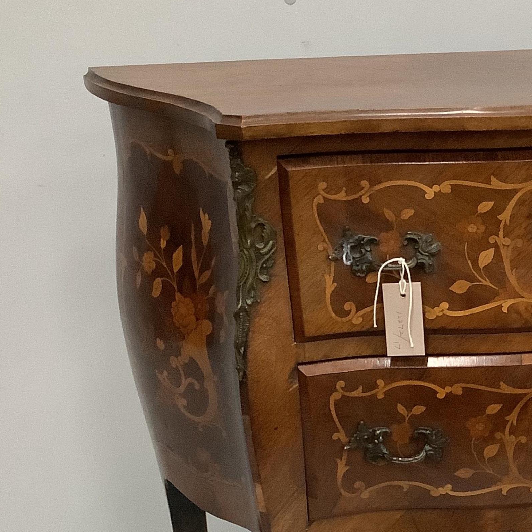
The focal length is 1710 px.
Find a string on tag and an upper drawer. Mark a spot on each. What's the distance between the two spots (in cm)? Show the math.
String on tag: pixel (402, 290), depth ≈ 168.9 cm
Upper drawer: pixel (527, 232), depth ≈ 168.8 cm
Difference across the image ≈ 13.6 cm
Depth difference = 168.9 - 168.8 = 0.1 cm
Straight-line distance = √(difference across the image² + depth difference²) = √(13.6² + 0.1²) = 13.6 cm
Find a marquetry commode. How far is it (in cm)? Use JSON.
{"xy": [526, 323], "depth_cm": 171.8}
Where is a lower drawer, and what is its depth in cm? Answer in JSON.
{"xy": [526, 418], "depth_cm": 175.0}
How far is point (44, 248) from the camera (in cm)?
233.2
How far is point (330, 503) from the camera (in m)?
1.788
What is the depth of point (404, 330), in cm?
170.2
